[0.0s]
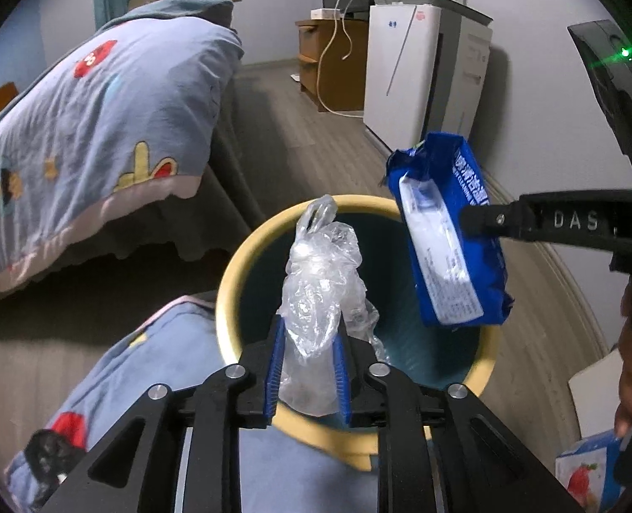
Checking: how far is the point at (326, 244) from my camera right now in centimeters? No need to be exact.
14 centimeters

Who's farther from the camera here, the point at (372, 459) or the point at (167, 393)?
the point at (372, 459)

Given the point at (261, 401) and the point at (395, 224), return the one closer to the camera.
the point at (261, 401)

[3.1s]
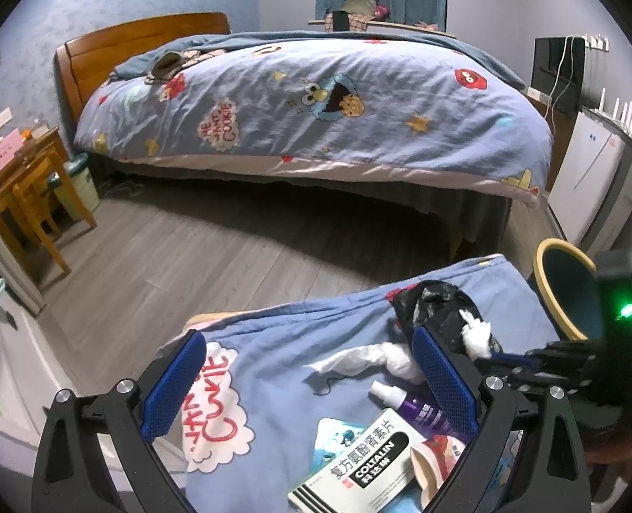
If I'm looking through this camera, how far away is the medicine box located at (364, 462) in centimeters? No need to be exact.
17 centimeters

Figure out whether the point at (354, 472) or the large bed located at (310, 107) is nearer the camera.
the point at (354, 472)

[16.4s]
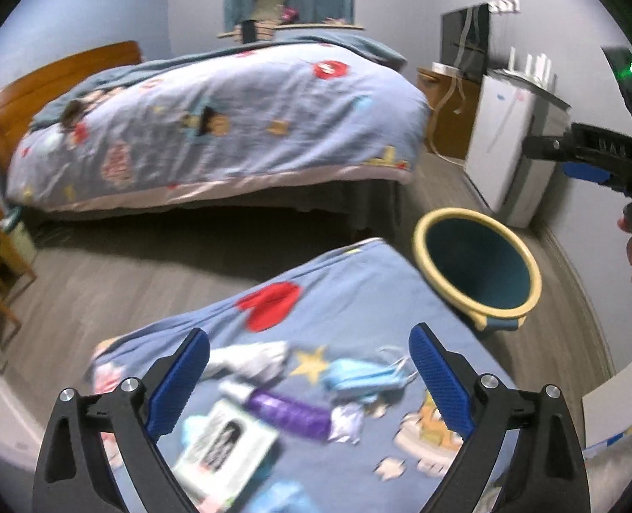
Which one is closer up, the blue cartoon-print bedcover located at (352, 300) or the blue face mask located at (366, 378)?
the blue face mask

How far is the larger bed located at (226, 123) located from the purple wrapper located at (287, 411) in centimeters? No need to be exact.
57 centimeters

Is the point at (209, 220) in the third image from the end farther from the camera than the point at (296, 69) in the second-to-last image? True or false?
false

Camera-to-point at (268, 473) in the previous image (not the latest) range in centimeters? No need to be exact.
18 centimeters

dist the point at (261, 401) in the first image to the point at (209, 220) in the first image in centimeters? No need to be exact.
38 centimeters

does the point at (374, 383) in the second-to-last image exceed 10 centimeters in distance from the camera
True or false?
true

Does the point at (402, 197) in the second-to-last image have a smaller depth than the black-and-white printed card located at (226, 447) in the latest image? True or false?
false

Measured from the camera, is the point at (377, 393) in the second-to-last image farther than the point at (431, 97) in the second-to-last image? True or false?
false

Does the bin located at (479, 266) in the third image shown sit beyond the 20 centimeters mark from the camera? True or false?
true

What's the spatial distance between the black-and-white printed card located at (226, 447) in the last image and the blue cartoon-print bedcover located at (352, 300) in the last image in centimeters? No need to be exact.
25 centimeters

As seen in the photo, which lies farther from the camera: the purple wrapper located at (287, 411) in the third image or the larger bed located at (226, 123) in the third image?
the larger bed

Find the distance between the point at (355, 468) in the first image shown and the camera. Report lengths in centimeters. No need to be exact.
15 centimeters

